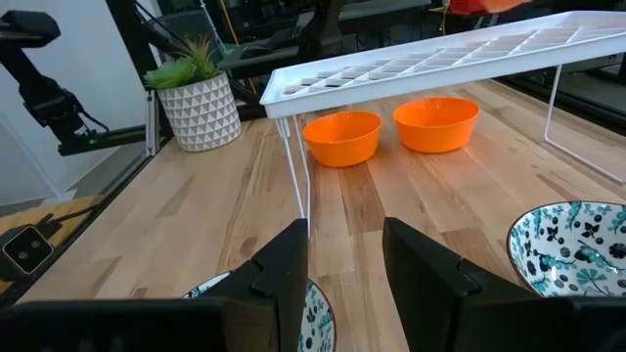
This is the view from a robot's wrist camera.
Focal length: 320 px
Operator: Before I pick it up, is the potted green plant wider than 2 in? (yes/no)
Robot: Yes
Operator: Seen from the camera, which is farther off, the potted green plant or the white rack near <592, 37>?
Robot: The potted green plant
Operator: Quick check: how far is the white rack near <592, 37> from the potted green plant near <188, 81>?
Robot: 23 in
